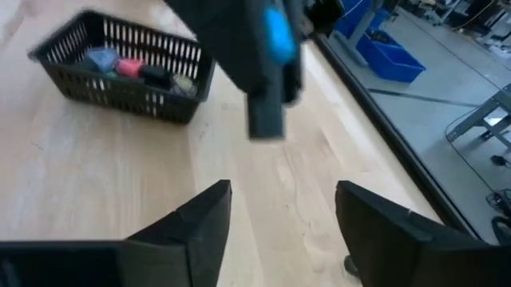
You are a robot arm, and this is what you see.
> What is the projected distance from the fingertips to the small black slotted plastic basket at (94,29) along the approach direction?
Something like 22.8 cm.
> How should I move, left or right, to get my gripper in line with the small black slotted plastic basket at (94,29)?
From what I can see, left.
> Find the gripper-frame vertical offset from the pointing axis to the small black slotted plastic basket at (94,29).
Move 7.8 cm up.
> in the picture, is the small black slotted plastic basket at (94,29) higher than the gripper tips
Yes.
